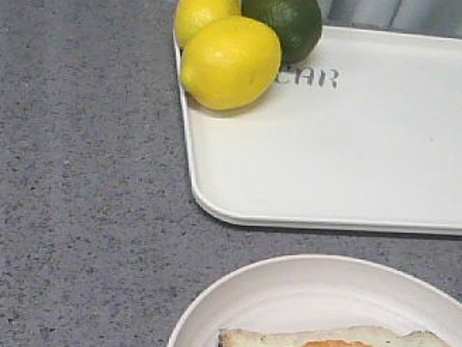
The lemon seen at [233, 58] has a width of 0.07 meters.
Measured from the camera, the lemon seen at [233, 58] is 0.50 meters away.
